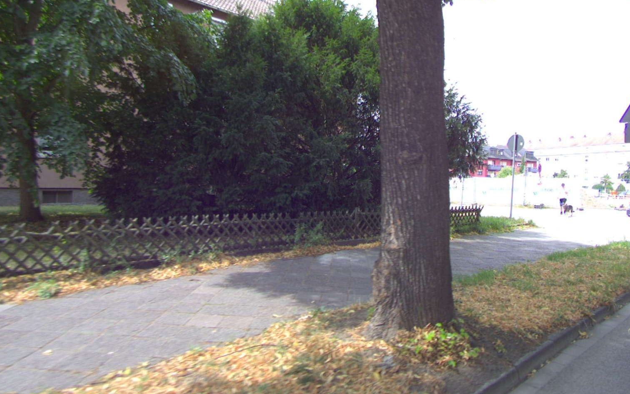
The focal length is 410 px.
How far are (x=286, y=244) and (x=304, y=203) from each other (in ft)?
7.42

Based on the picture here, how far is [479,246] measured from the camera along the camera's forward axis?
875cm

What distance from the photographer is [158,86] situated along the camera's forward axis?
8.41m

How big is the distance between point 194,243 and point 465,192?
27.4m

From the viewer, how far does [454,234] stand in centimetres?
1022

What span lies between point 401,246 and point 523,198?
24221mm

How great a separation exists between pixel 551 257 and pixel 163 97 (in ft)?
26.9

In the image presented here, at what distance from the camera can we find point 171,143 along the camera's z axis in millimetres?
9002

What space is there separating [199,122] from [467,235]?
6882 mm

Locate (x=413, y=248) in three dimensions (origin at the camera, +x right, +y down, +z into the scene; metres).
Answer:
(1.95, 0.98, 8.20)

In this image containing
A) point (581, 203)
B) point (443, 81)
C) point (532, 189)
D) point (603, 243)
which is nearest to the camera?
point (443, 81)

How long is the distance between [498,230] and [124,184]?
390 inches

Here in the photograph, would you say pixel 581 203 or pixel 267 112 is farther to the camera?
pixel 581 203

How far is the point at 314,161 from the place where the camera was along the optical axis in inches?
346

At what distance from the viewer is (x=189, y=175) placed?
27.8 ft

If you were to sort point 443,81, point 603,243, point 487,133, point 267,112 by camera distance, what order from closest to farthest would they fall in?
1. point 443,81
2. point 267,112
3. point 603,243
4. point 487,133

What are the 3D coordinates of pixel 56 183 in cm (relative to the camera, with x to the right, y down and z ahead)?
(-988, -53, 1595)

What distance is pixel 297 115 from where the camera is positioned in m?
9.87

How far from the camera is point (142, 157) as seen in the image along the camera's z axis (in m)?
9.33

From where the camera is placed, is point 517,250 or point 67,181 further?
point 67,181

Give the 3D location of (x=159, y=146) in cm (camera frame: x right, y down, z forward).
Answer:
(-353, -110, 941)

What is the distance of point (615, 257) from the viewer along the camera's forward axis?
7792 mm

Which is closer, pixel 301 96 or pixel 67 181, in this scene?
pixel 301 96
